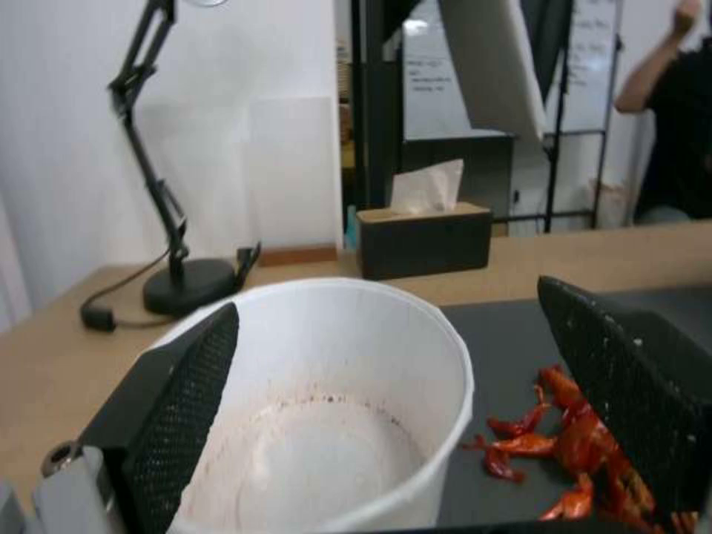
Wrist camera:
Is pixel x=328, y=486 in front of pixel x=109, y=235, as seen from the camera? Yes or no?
yes
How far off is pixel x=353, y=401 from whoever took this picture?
approx. 358 mm
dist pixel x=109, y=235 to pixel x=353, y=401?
approx. 679 mm
